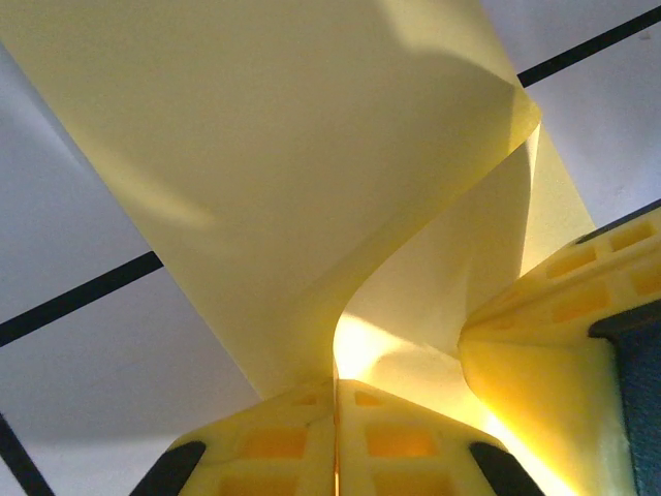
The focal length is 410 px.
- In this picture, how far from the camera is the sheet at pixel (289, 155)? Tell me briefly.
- Roughly 9.2 centimeters.
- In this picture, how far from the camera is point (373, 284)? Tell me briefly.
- Roughly 9.7 centimeters.
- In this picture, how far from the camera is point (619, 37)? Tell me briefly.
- Roughly 11.5 centimeters.
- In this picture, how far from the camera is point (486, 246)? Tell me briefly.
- Roughly 10.4 centimeters.
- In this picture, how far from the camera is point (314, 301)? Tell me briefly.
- Roughly 9.4 centimeters.
